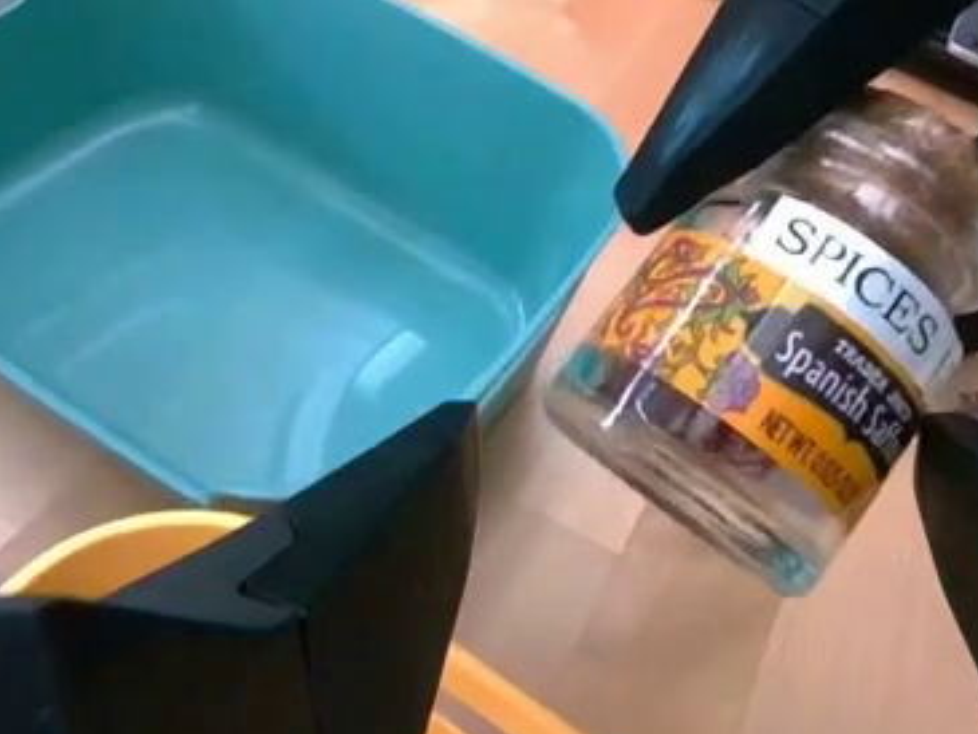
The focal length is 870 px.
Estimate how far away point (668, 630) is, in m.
0.25
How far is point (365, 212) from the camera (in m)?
0.31
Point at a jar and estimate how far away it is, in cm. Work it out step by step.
Position in the image: (759, 368)
Endpoints: (664, 507), (942, 120)
Span in the image = sqrt((942 - 664)^2 + (507 - 120)^2) = 477 px
Physical span ≈ 5.7 cm
Depth = focal length * physical span / span in the image = 870 * 5.7 / 477 = 10.4 cm
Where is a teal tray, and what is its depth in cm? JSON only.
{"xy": [229, 202], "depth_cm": 30.1}
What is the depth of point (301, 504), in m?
0.08
